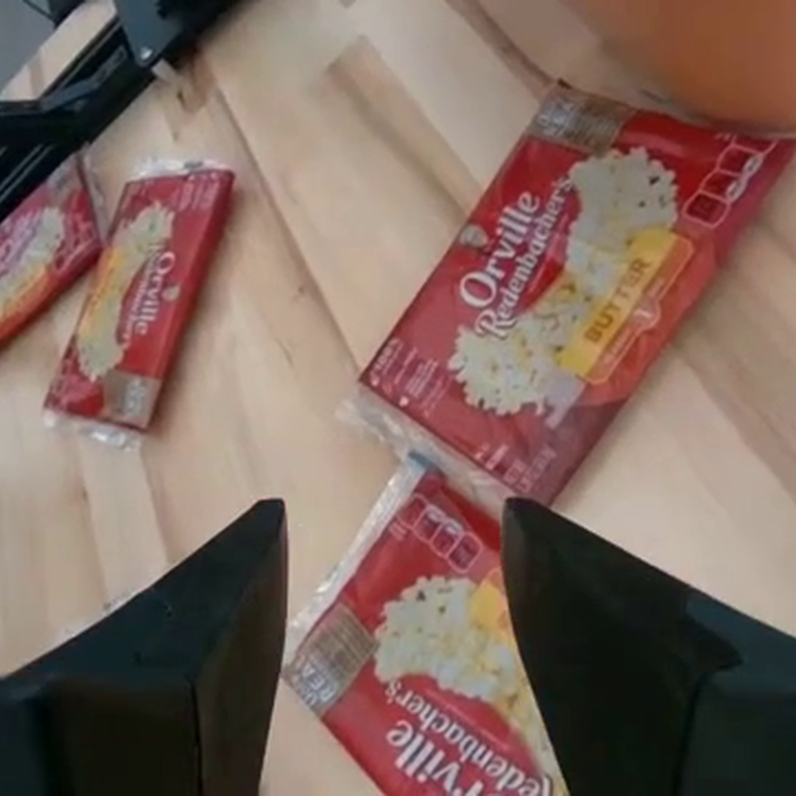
How close are the fingertips to the red popcorn bag at 622,197, distance-wise? Report lengths in centimetres. No need to be exact. Format: JSON
Answer:
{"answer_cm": 22}
